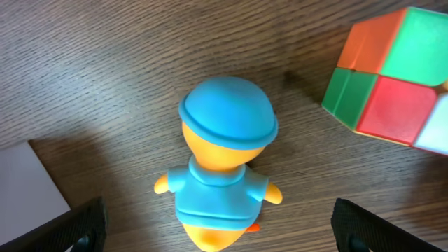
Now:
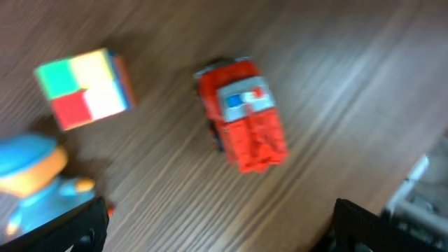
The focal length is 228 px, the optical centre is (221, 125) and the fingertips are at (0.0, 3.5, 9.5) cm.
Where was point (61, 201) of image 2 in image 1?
[241, 203]
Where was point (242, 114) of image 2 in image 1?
out of view
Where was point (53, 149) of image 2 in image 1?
[270, 141]
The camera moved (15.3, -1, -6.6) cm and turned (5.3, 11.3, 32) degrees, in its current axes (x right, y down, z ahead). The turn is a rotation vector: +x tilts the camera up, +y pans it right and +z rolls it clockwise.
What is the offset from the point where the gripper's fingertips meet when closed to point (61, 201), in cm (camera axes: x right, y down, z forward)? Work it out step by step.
In image 1: (241, 203)
Lens distortion: small
Corrected for the turn = (241, 203) rotated by (-5.3, -11.3, -32) degrees = (243, 214)
Parallax in x = 243 - 61 = 182 px
Pixels from centre = 243 - 221 = 22 px
Depth = (focal length × move right - pixels from centre × move ahead) / parallax = (228 × 15.3 - 22 × (-6.6)) / 182 = (3488.4 - (-145.2)) / 182 = 3633.6 / 182 = 20.0 cm
Right of the camera ≈ -14.2 cm
Down from the camera ≈ 6.8 cm
From the fingertips = (right, down, depth) - fingertips = (-14.2, 6.8, 20.0) - (0.0, 3.5, 9.5) = (-14.2, 3.3, 10.5) cm
Between the fingers? no
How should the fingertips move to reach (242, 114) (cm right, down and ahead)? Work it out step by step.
In image 1: out of view, so can't triangulate
Depth ≈ 18.3 cm
Right of the camera = (x - centre x) × depth / focal length = (242 - 221) × 18.3 / 228 = 1.7 cm
Down from the camera = (y - centre y) × depth / focal length = (114 - 125) × 18.3 / 228 = -0.9 cm
From the fingertips = (right, down, depth) - fingertips = (1.7, -0.9, 18.3) - (0.0, 3.5, 9.5) = (1.7, -4.4, 8.8) cm
Between the fingers? no
